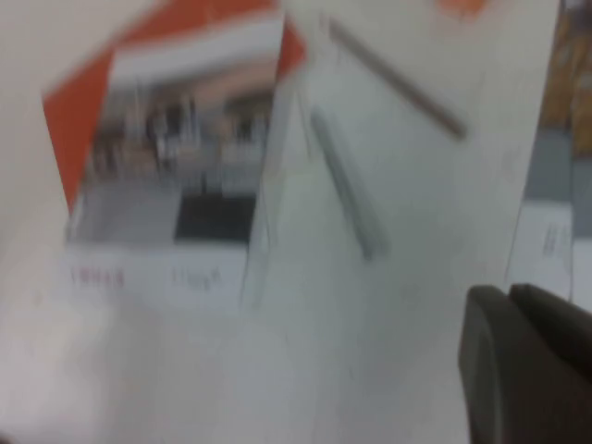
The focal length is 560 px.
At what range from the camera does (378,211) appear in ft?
1.39

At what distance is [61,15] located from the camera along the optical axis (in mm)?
746

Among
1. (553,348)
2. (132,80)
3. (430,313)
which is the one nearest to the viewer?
(553,348)

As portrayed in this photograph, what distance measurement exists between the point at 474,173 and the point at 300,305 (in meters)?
0.16

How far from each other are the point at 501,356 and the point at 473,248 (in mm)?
301

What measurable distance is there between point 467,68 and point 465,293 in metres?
0.18

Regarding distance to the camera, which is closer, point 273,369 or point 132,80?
point 273,369

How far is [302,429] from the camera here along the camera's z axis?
390 millimetres

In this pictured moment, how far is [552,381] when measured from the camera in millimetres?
78

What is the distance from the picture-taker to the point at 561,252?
1.146ft

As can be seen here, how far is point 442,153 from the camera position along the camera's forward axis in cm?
41.5

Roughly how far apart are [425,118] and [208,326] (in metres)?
0.24

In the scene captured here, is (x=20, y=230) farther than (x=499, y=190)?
Yes

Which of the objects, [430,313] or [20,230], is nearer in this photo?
[430,313]

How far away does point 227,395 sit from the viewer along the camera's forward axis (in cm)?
43.0

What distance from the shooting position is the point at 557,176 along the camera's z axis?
1.208 ft

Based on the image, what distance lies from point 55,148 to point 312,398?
0.43 meters

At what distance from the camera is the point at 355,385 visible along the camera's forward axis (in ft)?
1.26

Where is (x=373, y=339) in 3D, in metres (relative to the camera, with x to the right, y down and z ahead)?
(0.059, 0.078, 0.389)

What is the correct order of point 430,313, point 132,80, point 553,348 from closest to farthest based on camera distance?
point 553,348 < point 430,313 < point 132,80

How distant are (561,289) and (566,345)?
0.914 feet

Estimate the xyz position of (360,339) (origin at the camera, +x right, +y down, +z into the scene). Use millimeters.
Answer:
(50, 78, 394)

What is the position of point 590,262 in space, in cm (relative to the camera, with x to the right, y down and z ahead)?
(18.2, 2.0, 33.9)
